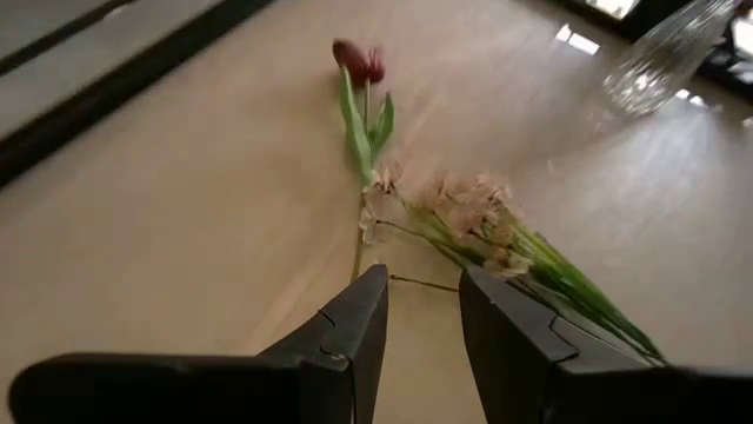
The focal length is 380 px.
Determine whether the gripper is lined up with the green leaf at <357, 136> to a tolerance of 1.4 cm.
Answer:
no
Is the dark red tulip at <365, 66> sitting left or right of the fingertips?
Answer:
left
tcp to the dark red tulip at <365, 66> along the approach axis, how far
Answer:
about 10.4 in
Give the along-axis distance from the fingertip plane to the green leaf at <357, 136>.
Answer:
about 8.5 in
